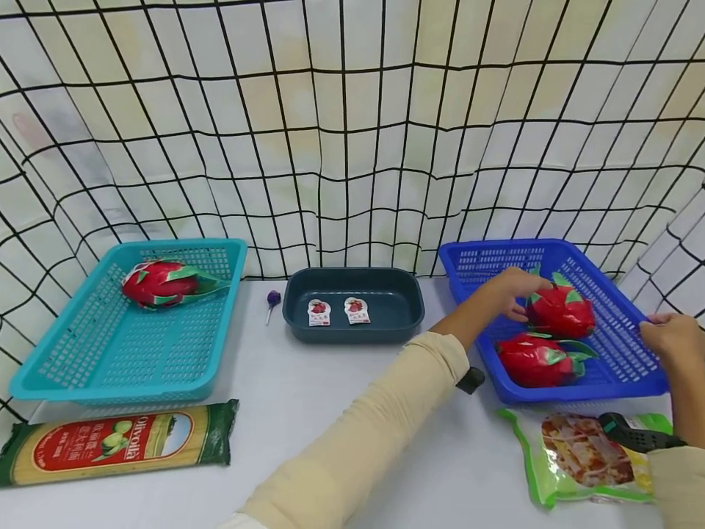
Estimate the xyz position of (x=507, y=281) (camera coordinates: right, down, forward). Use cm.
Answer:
(20.4, 2.5, 47.8)

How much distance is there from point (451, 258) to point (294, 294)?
0.31m

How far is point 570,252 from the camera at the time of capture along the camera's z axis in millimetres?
690

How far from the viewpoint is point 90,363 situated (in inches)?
21.80

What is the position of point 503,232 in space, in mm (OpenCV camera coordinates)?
(293, -69, 703)

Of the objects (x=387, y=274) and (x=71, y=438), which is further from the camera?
(x=387, y=274)

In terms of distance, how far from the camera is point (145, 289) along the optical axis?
61.8 cm

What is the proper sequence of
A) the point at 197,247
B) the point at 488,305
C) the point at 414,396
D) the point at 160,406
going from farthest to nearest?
the point at 197,247 > the point at 160,406 > the point at 488,305 > the point at 414,396

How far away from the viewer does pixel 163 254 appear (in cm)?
68.8

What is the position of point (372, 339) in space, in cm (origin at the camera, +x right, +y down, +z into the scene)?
(3.4, 14.8, 63.6)

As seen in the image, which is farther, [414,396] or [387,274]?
[387,274]

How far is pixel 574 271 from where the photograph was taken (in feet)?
2.23

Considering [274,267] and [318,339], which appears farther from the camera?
[274,267]

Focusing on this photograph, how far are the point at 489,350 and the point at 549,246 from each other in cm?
31.5

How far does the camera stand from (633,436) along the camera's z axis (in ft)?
1.31

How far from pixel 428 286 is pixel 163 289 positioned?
1.656 ft

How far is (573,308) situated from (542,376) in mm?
150

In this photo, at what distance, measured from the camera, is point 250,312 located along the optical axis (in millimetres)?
673

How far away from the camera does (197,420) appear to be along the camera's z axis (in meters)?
0.49

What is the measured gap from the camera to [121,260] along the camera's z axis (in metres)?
0.66

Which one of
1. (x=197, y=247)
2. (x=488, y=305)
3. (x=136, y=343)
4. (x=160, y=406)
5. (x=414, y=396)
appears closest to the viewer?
(x=414, y=396)

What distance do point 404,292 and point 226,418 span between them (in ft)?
1.28

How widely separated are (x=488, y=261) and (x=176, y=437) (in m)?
0.61
